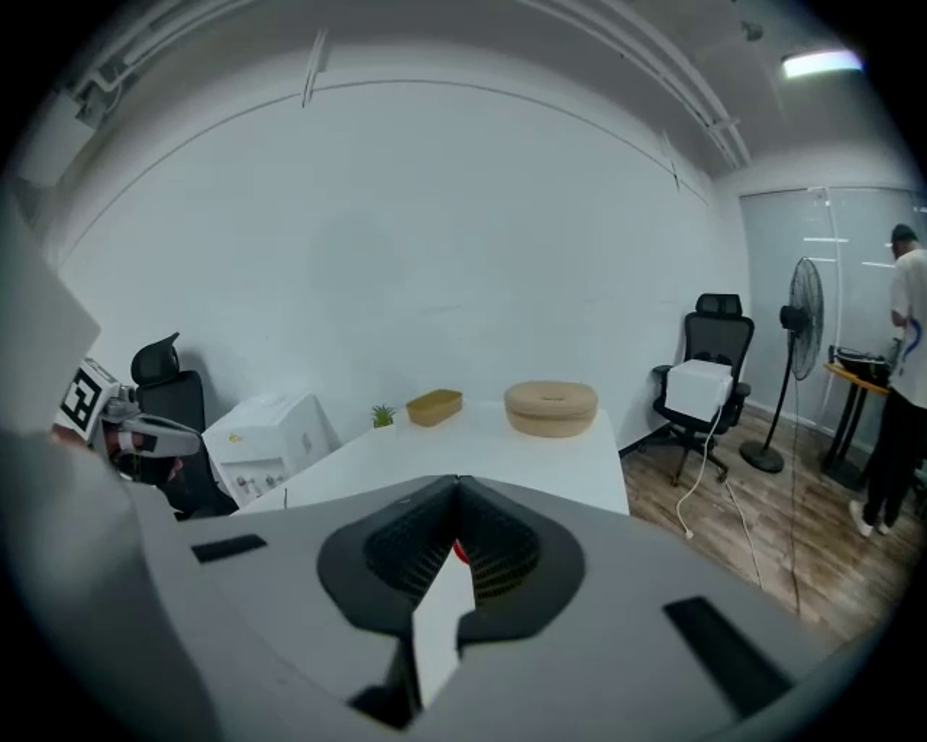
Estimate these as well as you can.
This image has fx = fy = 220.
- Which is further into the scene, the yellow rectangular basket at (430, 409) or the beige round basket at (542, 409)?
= yellow rectangular basket
